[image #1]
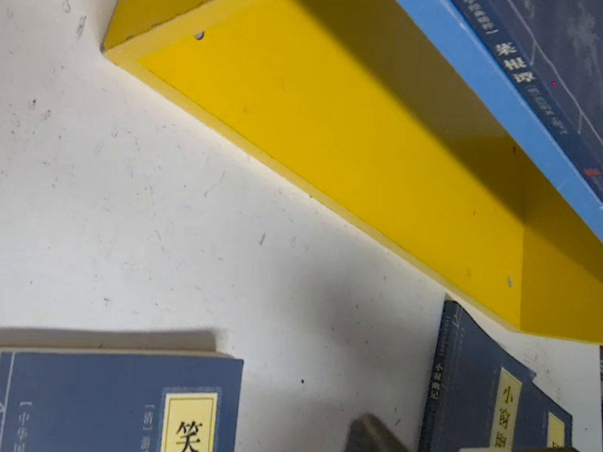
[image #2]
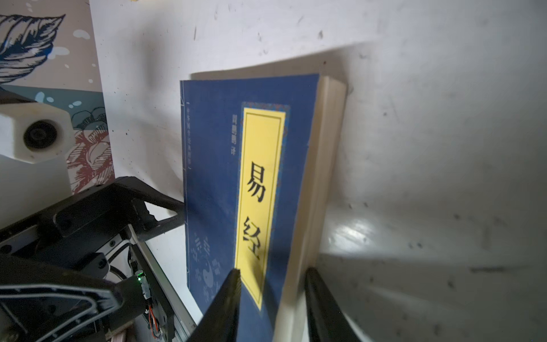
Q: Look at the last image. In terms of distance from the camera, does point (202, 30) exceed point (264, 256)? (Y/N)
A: Y.
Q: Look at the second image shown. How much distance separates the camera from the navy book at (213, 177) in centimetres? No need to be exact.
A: 13
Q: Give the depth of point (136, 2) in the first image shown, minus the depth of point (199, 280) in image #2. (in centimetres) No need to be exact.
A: 5
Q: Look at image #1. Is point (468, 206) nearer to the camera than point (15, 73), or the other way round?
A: point (15, 73)
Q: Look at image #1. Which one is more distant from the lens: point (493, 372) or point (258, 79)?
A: point (493, 372)
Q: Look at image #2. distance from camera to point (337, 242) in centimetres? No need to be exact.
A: 9
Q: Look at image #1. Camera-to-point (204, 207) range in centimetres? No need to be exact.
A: 28
